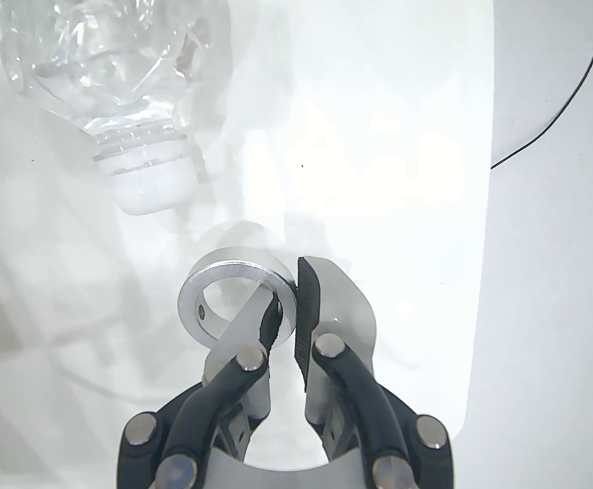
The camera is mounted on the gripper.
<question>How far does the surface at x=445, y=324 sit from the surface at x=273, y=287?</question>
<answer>About 12.0 centimeters.</answer>
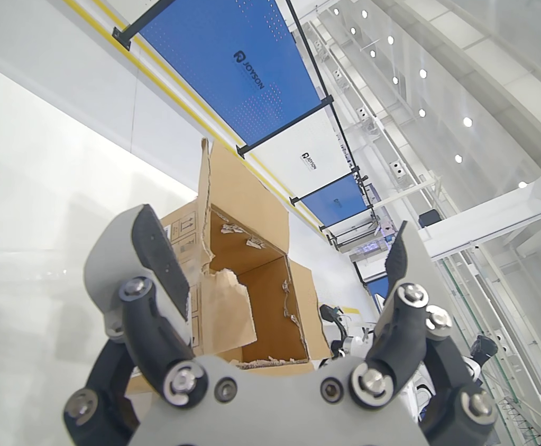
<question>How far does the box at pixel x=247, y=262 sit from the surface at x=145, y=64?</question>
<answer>About 199.5 centimeters.</answer>
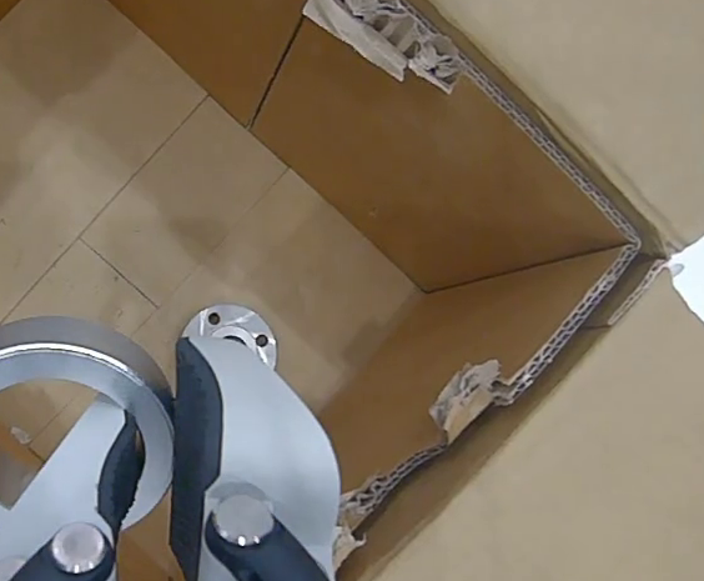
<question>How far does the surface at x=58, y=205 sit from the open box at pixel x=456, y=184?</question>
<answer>About 21.2 centimeters.</answer>
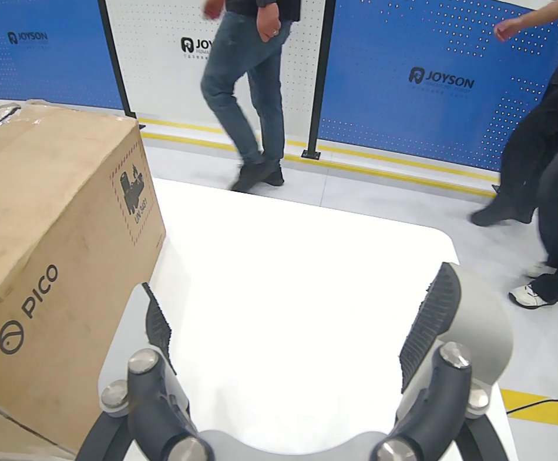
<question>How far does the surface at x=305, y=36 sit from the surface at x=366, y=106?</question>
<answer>About 59.1 centimeters.</answer>
